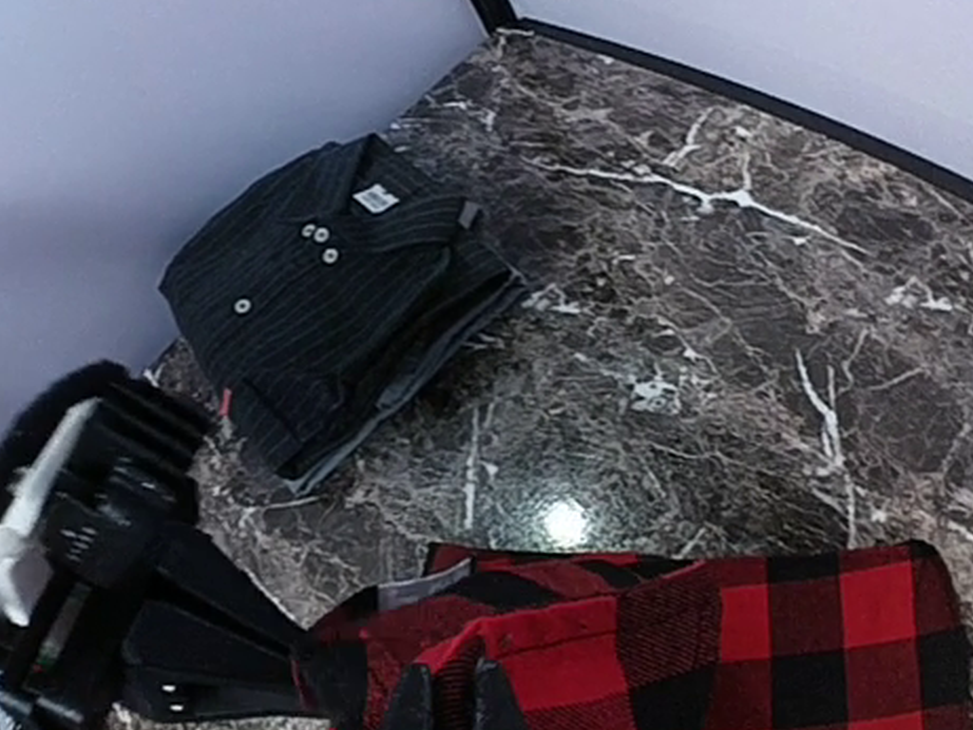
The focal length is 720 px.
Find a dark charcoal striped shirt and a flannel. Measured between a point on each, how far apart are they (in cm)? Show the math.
Dark charcoal striped shirt: at (342, 302), depth ≈ 51.4 cm
Flannel: at (765, 682), depth ≈ 30.9 cm
Gap across the image ≈ 30.5 cm
Depth gap = 51.4 - 30.9 = 20.5 cm
Straight-line distance = √(gap across the image² + depth gap²) = √(30.5² + 20.5²) = 36.7 cm
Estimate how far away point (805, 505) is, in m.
0.358
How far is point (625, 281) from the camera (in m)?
0.488
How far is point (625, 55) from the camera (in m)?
0.622
